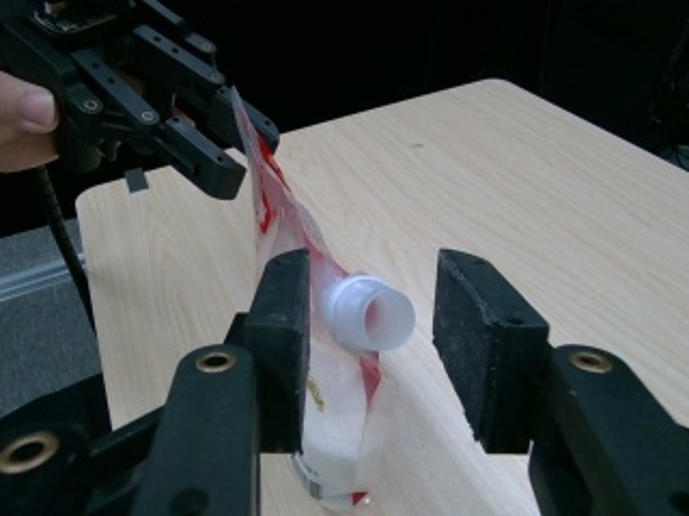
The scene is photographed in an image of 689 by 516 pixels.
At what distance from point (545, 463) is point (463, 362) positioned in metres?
0.021

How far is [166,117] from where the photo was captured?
0.855ft

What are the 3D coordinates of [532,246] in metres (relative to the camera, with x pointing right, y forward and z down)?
(0.169, 0.424, -0.011)

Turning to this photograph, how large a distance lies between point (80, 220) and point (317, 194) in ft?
0.793

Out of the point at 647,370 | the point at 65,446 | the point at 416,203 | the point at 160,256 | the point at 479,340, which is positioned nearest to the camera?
the point at 65,446

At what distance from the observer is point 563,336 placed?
0.352 meters

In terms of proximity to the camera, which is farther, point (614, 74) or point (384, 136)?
point (614, 74)

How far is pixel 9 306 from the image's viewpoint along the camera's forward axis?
117.0 centimetres

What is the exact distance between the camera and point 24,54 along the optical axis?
0.194 m

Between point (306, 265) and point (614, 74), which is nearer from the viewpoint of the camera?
point (306, 265)

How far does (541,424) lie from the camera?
0.074 meters

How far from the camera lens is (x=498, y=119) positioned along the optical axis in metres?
0.597

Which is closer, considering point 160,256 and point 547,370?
point 547,370

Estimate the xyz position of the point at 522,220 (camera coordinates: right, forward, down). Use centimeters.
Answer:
(17.0, 45.1, -3.6)

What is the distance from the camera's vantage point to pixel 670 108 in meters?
1.574

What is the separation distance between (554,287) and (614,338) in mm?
59

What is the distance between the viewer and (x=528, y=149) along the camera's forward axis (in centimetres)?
54.4

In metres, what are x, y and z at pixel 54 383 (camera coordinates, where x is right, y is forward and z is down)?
(-0.641, 1.014, 0.279)

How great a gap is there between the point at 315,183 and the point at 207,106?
10.50 inches

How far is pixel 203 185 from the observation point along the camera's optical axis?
0.211m

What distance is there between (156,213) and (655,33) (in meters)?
1.463

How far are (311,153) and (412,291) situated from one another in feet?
0.784

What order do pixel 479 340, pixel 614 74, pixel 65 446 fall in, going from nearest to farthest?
pixel 65 446 → pixel 479 340 → pixel 614 74
